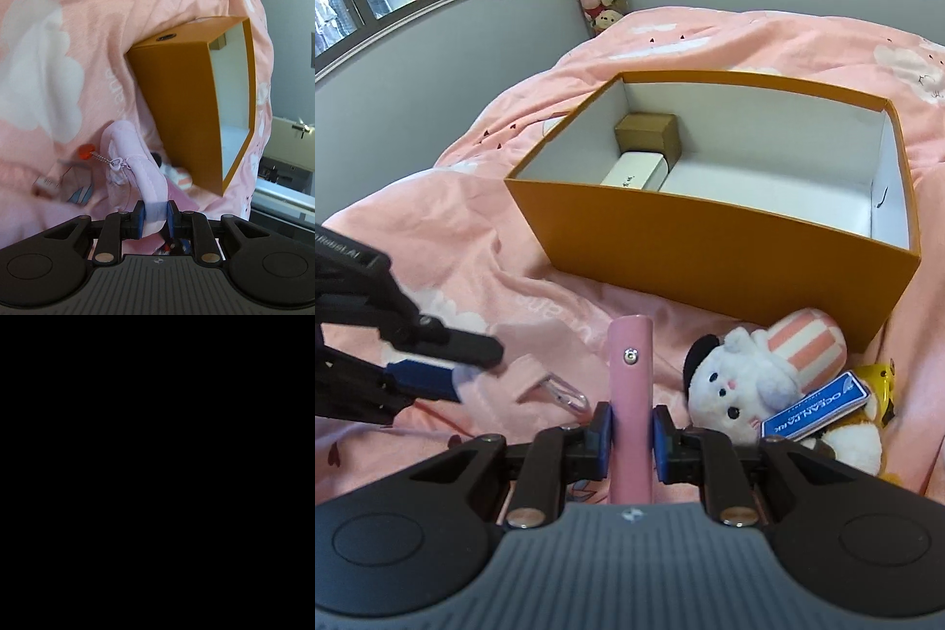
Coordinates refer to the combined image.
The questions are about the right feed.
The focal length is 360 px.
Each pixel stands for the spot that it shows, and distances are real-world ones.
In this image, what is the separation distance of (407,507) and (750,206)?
1.178 ft

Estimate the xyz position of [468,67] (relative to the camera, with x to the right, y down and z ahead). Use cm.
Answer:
(-69.2, -107.1, 116.9)

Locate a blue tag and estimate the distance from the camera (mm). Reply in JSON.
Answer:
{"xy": [814, 405], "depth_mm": 165}

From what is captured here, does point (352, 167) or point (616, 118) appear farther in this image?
point (352, 167)

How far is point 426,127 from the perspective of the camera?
1.146 meters

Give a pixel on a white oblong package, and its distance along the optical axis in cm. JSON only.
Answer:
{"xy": [635, 174], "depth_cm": 35.7}

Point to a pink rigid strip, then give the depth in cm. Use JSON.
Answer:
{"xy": [630, 388], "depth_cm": 12.7}

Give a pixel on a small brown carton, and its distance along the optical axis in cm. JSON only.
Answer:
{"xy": [646, 131], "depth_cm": 35.3}

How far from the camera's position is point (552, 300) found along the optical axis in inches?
11.91

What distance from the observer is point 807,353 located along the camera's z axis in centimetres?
19.7

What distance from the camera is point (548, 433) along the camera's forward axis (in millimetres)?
90

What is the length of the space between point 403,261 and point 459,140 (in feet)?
1.225

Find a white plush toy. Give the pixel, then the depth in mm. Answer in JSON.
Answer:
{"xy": [741, 382], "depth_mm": 204}

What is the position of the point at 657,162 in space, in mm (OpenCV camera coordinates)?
(29, -162, 360)

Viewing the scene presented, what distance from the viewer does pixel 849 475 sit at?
61 mm

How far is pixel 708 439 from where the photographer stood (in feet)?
0.293

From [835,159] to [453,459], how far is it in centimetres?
40.1

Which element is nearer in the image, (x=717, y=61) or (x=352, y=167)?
(x=717, y=61)

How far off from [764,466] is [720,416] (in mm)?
130

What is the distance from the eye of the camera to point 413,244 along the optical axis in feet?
1.014

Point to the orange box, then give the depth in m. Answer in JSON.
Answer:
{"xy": [712, 257], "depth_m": 0.230}

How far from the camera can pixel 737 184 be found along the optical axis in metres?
0.357
